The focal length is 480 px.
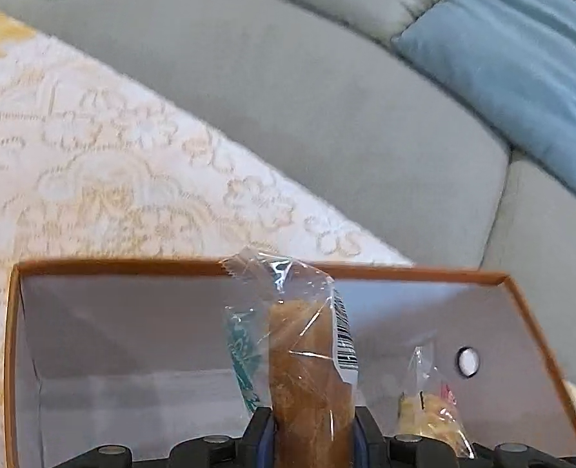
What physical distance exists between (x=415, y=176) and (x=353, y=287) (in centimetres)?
35.4

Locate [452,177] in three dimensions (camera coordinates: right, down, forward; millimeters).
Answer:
(214, -78, 607)

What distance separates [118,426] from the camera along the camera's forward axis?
252mm

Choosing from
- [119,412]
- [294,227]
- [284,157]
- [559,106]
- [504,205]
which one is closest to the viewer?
[119,412]

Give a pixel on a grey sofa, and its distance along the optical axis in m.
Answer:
[315, 87], 0.624 m

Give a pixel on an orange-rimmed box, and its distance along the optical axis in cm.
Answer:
[18, 364], 16.6 cm

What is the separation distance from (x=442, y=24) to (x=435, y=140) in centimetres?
28.1

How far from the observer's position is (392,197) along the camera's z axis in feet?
1.742

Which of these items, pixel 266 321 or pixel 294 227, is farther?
pixel 294 227

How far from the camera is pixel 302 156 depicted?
1.701 ft

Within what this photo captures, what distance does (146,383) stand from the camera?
276 mm

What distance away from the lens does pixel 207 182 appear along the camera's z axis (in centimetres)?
42.3

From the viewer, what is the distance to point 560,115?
71.5 cm

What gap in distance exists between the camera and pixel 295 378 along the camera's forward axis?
5.03 inches

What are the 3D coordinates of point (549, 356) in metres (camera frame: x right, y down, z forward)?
(0.164, 0.073, 0.263)

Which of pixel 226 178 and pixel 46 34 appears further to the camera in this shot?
pixel 46 34

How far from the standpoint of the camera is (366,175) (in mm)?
537

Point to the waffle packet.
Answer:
[434, 409]

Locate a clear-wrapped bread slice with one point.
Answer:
(308,390)

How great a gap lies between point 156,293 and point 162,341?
47 millimetres

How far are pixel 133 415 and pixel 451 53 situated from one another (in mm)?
746
